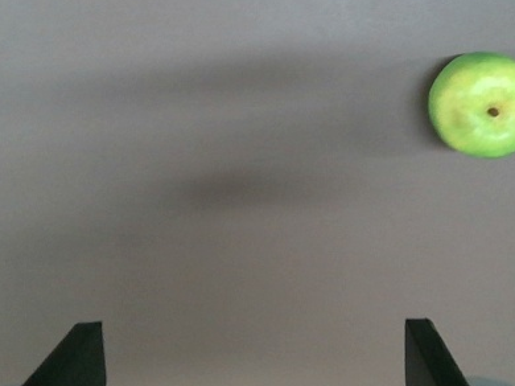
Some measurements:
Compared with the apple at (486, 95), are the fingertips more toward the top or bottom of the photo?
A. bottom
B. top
A.
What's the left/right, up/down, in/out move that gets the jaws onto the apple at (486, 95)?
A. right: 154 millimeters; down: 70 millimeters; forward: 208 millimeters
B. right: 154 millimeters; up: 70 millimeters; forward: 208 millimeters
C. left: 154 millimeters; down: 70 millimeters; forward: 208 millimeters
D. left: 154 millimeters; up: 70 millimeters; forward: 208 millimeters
B.
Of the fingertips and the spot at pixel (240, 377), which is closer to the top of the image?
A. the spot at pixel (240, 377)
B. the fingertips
B.
